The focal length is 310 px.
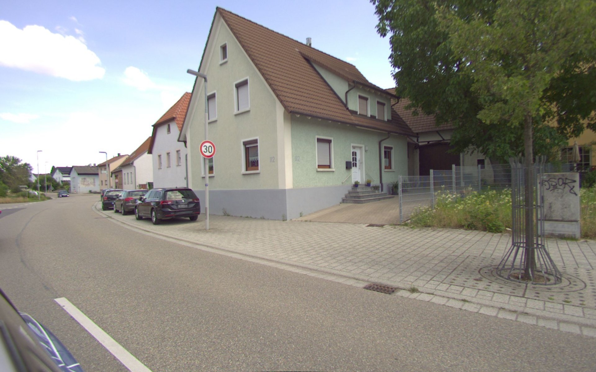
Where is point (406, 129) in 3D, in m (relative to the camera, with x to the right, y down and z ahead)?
(7.22, -3.46, 19.70)

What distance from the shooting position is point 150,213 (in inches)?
512

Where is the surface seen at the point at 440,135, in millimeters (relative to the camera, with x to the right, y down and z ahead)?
(13249, -4330, 27891)

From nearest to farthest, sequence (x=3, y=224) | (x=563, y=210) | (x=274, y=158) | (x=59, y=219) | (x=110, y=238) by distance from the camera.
(x=563, y=210) < (x=110, y=238) < (x=274, y=158) < (x=3, y=224) < (x=59, y=219)

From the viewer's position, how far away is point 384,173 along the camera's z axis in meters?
18.1

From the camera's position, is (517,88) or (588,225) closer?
(517,88)

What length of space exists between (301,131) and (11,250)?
9856mm

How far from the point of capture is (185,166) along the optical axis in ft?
73.2

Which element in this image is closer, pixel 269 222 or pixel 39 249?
pixel 39 249

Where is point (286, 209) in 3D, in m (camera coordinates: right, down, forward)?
(-0.29, 0.96, 12.35)

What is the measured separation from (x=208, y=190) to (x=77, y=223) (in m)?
5.91

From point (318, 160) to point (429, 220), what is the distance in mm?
5917

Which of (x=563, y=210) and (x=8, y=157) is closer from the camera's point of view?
(x=563, y=210)

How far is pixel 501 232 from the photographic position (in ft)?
26.2

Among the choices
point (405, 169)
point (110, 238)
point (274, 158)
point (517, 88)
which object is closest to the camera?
point (517, 88)

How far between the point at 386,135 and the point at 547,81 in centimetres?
1475

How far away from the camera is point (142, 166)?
43.4 metres

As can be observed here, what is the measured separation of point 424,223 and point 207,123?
1184 cm

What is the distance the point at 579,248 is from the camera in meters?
6.14

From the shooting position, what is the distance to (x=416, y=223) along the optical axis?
969 cm

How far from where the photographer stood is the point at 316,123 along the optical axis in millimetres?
13785

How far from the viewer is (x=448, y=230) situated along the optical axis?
8458mm

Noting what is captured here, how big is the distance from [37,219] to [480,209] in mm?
20016
